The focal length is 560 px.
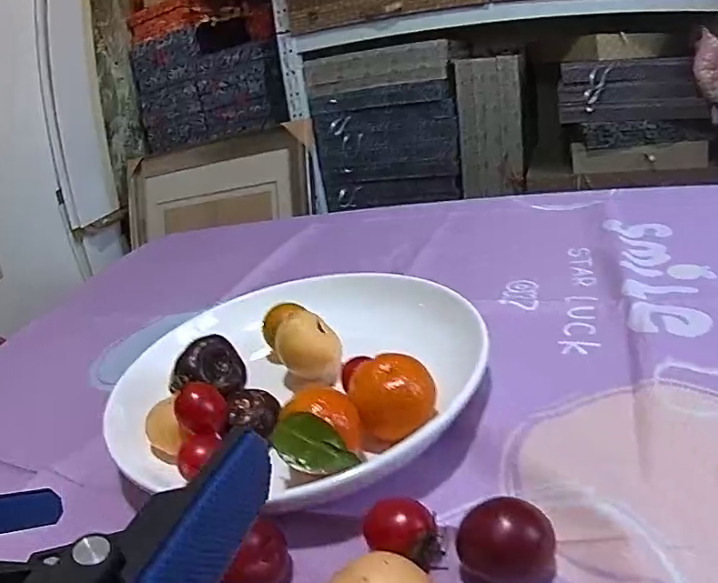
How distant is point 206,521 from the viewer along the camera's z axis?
0.090 metres

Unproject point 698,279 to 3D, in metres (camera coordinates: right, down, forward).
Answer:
(0.275, -0.009, 0.397)

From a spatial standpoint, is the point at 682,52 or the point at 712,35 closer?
the point at 712,35

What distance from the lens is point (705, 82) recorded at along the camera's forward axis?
1038 mm

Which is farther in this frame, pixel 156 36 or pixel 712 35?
pixel 156 36

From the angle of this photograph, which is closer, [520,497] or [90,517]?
[520,497]

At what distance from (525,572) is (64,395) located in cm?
42.4

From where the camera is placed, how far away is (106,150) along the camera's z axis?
1.610 m

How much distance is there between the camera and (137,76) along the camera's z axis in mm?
1653

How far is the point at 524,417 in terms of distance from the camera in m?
0.302

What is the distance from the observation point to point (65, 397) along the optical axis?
44.9 cm

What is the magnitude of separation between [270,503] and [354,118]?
1.319m

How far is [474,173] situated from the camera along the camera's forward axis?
140.7 centimetres

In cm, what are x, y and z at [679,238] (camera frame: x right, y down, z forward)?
(31.0, -5.2, 48.0)

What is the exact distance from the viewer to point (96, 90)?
5.041ft

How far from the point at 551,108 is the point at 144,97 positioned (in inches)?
50.25

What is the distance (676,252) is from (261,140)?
1195 mm
